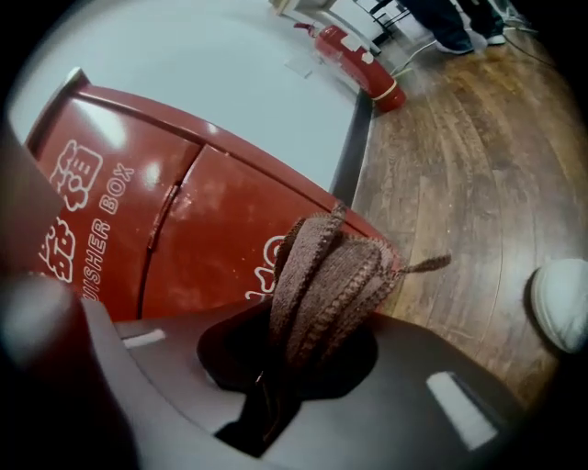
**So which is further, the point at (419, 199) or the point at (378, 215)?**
I'd go with the point at (378, 215).

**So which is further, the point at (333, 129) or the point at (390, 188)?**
I'd go with the point at (333, 129).

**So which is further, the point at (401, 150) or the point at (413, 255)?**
I'd go with the point at (401, 150).

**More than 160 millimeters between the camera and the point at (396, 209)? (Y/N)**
Y

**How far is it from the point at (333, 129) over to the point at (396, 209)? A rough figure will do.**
approx 316 millimeters

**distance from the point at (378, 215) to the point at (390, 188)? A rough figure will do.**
Straight line: 74 millimeters.

